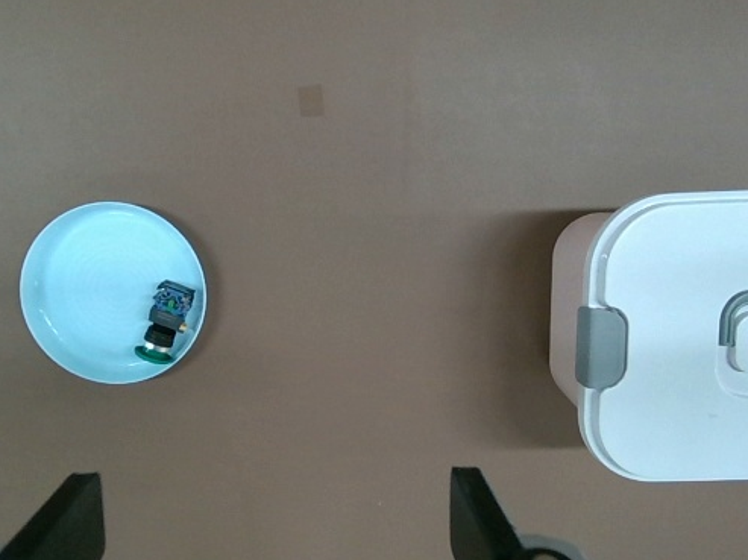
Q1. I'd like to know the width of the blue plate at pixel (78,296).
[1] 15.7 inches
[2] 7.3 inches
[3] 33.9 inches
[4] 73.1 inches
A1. [2] 7.3 inches

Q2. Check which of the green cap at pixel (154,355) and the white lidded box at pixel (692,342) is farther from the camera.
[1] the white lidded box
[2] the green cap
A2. [2] the green cap

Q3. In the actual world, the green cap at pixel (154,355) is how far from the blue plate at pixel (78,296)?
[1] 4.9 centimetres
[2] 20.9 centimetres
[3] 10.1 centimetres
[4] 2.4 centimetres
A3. [3] 10.1 centimetres

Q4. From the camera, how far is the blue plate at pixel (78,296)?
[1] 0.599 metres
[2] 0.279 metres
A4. [1] 0.599 metres

